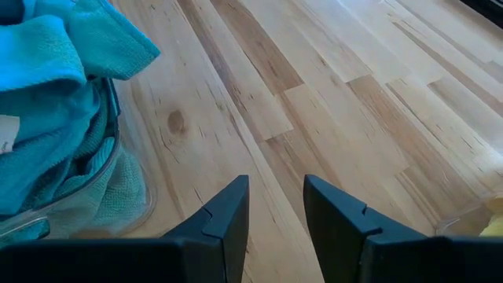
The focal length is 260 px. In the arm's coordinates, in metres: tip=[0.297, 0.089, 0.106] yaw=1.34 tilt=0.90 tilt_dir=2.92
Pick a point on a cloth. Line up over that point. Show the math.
Cloth: pixel (51, 75)
Where the gripper would land: (269, 239)
Offset right in the picture ≈ -0.111 m
Offset up in the picture ≈ 0.051 m
Picture right, in the arm's axes = (cos(yaw), sin(yaw)) = (cos(1.34), sin(1.34)) = (0.229, 0.973)
Picture up, in the arm's axes = (-sin(yaw), cos(yaw)) = (-0.973, 0.229)
Move = offset right * picture right + offset up * picture up = -0.111 * (0.229, 0.973) + 0.051 * (-0.973, 0.229) = (-0.075, -0.096) m
Goal = tip + move = (0.297, 0.089) + (-0.075, -0.096) = (0.222, -0.007) m
Length of the move = sqrt((-0.075)^2 + (-0.096)^2) = 0.122 m
Already lined up (within 0.02 m)? 0.122 >= 0.02, so no
